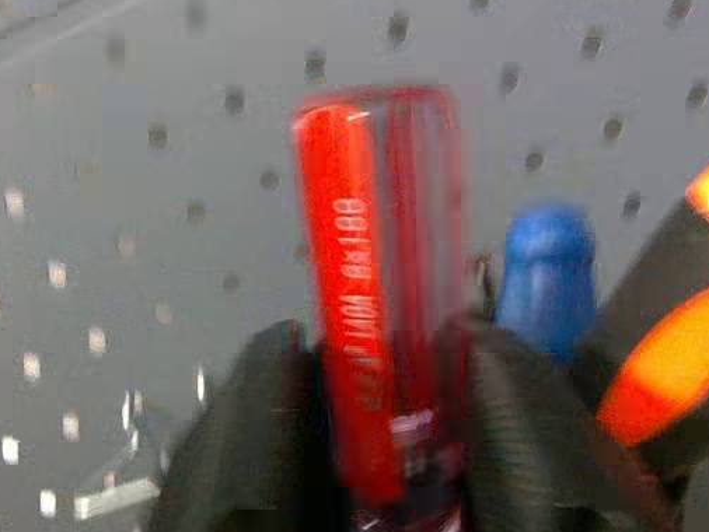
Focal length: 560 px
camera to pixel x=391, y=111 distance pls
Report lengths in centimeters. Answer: It's 7.3 cm away.
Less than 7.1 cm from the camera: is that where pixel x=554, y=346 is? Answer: No
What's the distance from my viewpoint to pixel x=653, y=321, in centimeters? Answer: Close to 8.0 cm.
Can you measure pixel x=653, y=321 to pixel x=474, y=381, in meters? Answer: ~0.027 m
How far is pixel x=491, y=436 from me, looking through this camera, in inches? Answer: Maybe 2.7 in.
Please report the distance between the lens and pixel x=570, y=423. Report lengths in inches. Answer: Looks like 2.6 in.
